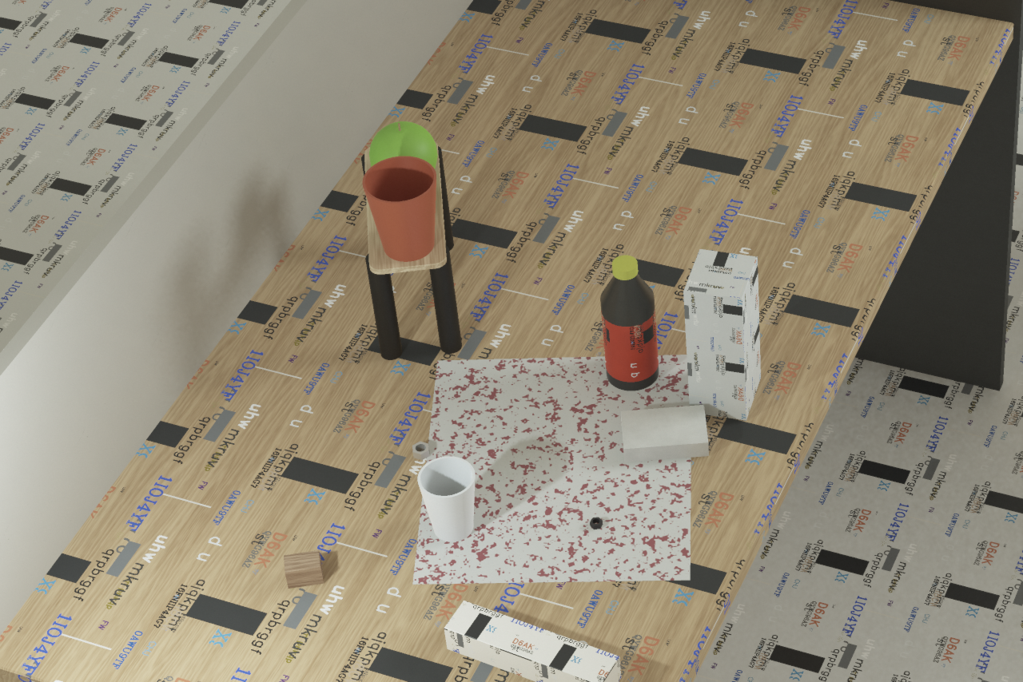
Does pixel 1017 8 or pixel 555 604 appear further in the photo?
pixel 1017 8

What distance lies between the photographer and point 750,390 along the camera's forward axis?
3.12 meters

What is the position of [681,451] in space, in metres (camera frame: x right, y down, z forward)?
(0.199, 0.130, 3.073)

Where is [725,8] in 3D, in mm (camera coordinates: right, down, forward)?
(305, -474, 3733)

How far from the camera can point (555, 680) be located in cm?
283.0

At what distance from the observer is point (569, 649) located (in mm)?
2832

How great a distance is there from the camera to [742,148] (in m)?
3.50

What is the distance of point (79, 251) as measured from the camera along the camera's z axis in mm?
4571

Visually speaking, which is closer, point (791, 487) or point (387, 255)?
point (387, 255)

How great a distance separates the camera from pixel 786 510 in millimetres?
3977

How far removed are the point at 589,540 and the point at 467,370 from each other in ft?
1.08

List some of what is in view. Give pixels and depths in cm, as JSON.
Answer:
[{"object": "block", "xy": [303, 568], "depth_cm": 296.4}]

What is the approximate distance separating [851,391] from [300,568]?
56.37 inches

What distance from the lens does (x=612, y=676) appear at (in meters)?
2.82

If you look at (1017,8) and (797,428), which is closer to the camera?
(797,428)

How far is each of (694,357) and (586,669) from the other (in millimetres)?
445

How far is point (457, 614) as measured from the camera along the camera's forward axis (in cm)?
288.3

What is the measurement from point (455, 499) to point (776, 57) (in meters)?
0.99
